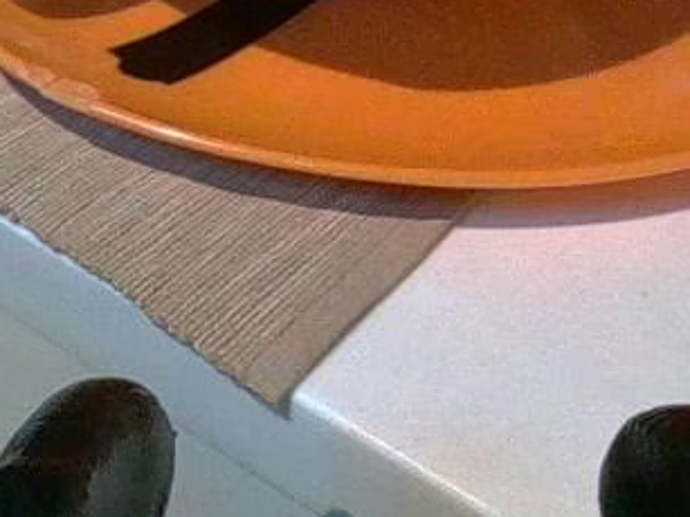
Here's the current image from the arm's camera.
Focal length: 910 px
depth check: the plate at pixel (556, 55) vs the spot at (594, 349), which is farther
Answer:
The plate at pixel (556, 55)
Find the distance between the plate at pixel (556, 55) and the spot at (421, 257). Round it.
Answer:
7 cm
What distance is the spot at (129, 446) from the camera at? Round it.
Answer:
9 cm
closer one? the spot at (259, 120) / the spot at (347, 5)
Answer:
The spot at (259, 120)
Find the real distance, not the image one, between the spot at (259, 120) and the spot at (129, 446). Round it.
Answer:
11 cm
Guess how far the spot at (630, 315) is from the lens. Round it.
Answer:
17 cm
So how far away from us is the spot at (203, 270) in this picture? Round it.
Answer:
17 cm
